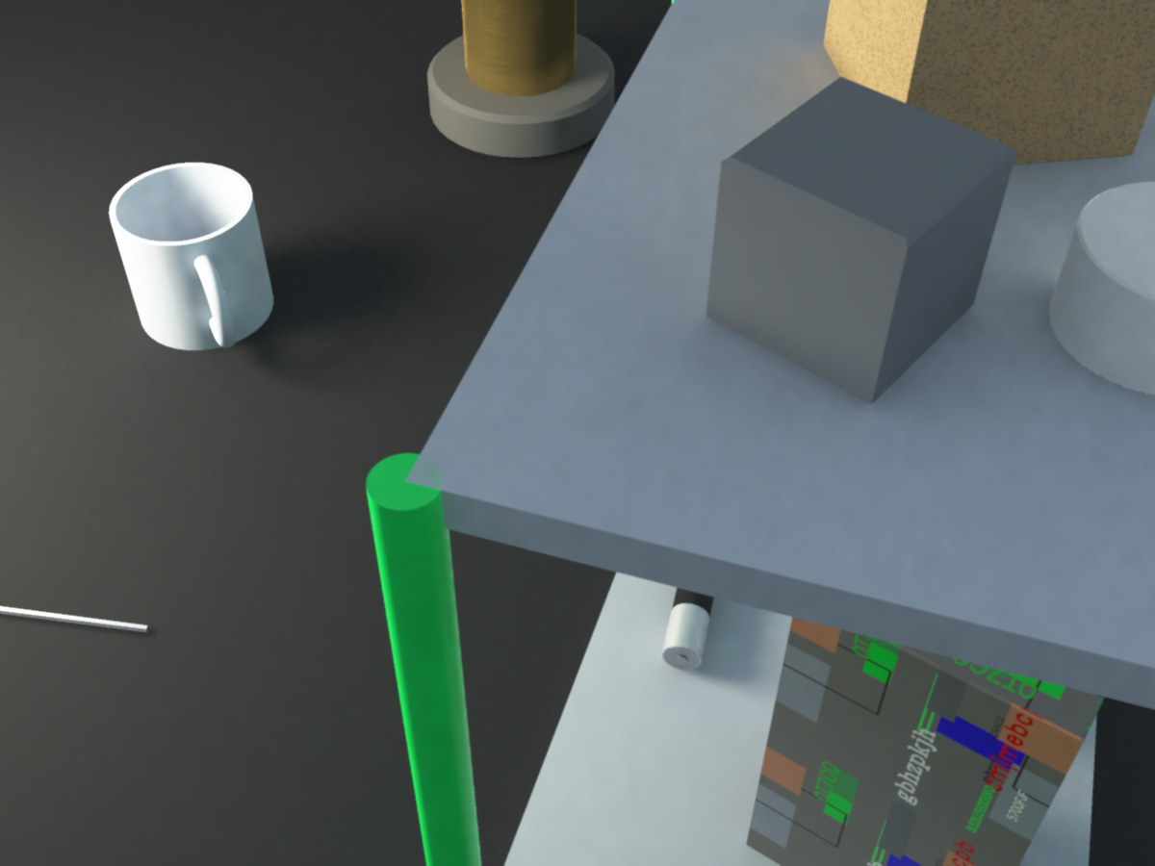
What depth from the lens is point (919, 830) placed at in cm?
47.4

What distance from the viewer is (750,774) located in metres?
0.578

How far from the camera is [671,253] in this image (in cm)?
38.2

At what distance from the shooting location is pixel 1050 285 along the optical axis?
37.3cm

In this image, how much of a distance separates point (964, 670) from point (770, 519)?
13.6cm

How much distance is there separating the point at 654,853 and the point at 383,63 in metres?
0.680

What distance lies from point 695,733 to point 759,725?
30 millimetres

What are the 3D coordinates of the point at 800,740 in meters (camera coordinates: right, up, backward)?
(0.081, -0.112, -0.483)

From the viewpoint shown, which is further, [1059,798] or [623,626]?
[623,626]

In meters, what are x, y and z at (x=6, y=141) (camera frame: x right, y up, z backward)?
(-0.405, 0.207, -0.942)

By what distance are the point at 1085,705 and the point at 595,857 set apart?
0.228m

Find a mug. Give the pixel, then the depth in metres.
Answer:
(195, 265), 0.742 metres

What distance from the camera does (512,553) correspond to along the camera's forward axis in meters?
0.682

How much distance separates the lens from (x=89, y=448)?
2.402 feet

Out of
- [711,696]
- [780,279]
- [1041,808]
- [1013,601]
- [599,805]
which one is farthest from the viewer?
[711,696]

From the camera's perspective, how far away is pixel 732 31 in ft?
1.548

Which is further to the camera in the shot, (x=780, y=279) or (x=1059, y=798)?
(x=1059, y=798)

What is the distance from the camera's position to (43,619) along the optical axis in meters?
0.649
